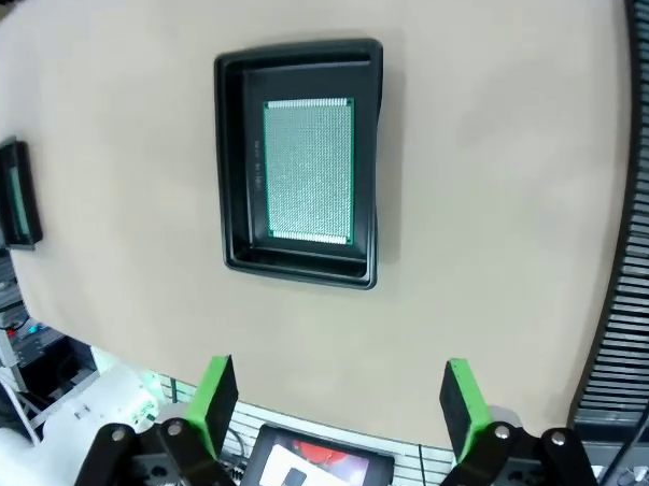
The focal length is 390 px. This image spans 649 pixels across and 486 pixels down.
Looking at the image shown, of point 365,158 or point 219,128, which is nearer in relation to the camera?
point 365,158

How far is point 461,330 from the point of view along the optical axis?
1.013 ft

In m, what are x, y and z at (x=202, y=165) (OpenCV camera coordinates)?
(-0.118, -0.076, 0.355)

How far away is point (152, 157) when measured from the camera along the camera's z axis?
0.377 metres

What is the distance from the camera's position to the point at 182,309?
426 mm

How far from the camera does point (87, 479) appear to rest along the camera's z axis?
0.225 feet

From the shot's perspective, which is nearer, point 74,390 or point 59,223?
point 59,223

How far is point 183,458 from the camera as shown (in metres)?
0.079

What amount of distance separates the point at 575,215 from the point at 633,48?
140 millimetres

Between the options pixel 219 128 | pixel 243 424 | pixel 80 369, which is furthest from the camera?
pixel 80 369

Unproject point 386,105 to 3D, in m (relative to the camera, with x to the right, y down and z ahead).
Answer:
(0.047, -0.105, 0.279)

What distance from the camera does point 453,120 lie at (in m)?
0.264

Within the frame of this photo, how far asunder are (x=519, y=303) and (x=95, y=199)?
0.489 m

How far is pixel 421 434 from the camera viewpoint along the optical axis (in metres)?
0.355

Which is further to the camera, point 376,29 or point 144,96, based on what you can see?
point 144,96

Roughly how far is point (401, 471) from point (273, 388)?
32.3 centimetres

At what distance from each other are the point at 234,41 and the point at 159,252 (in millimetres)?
243

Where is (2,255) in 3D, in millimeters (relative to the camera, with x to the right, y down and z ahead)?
(-1877, 48, 1678)

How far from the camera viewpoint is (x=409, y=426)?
35.7 cm

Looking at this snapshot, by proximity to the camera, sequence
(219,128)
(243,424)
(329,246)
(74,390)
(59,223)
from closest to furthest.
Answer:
(219,128), (329,246), (59,223), (243,424), (74,390)

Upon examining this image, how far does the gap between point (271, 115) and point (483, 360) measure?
0.282 metres

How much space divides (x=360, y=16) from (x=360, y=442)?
1.943 feet

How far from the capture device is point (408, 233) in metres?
0.303
